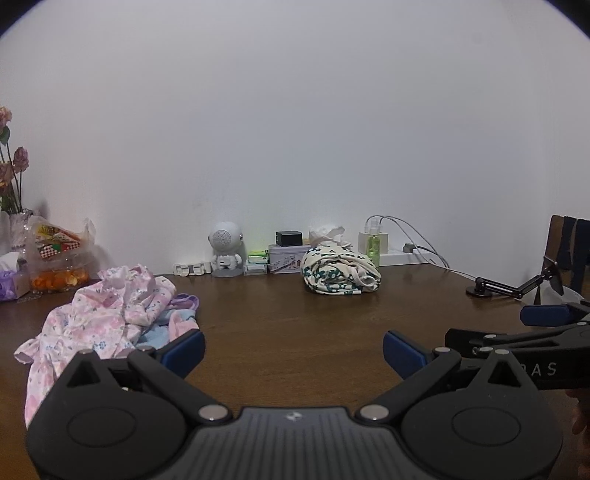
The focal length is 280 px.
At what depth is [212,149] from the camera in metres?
0.641

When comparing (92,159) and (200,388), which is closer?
(200,388)

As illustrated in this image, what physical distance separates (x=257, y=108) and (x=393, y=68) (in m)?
0.437

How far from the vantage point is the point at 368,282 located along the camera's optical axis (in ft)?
1.635

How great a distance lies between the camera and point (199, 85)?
59.3 centimetres

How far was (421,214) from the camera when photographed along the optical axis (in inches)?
27.90

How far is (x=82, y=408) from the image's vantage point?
4.6 cm

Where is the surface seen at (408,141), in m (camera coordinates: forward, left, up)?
(0.670, -0.325, 0.351)

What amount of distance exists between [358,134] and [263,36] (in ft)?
1.364

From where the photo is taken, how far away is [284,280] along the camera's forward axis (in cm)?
59.4

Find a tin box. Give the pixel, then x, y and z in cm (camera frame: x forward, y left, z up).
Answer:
[285,259], at (65.4, 2.2, 1.3)

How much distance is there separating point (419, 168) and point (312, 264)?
1.495 feet

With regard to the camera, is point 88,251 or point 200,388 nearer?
point 200,388

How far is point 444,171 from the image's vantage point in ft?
2.256

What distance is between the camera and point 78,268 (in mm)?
544

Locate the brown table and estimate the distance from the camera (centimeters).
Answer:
[295,325], 38.4 centimeters

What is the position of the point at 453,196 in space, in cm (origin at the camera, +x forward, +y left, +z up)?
(70.1, -48.0, 20.7)

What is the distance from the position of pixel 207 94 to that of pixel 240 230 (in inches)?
15.50

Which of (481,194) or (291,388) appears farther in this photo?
(481,194)
